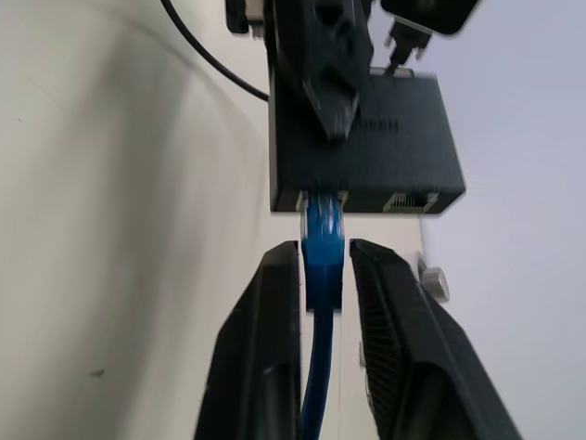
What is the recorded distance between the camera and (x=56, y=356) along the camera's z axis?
144 millimetres

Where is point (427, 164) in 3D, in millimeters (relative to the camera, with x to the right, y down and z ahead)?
(41, -17, 111)

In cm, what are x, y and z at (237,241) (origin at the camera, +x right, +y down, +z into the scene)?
(-4.0, 1.6, 26.3)

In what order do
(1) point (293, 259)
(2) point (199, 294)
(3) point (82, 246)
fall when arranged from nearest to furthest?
(1) point (293, 259) < (3) point (82, 246) < (2) point (199, 294)

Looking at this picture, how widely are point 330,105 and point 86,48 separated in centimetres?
16.4

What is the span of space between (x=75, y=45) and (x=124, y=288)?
0.131 metres

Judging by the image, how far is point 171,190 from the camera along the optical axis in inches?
8.76

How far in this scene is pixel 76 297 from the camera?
0.512ft

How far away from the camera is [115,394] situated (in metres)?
0.160

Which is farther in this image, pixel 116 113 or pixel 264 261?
pixel 116 113

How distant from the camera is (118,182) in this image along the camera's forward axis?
0.629 feet

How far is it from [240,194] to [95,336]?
150mm

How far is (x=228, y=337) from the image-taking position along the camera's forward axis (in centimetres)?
6.6

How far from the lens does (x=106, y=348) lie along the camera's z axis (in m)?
0.162

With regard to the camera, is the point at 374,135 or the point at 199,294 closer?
the point at 374,135

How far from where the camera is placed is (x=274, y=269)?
85mm

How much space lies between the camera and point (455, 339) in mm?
64

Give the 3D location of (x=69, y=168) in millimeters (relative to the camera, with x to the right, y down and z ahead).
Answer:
(-105, -24, 169)

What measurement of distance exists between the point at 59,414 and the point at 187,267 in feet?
0.309

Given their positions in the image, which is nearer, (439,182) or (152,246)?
(439,182)

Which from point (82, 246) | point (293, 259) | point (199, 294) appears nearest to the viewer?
point (293, 259)

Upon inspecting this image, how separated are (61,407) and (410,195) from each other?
0.503 ft

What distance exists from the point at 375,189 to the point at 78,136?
0.152m
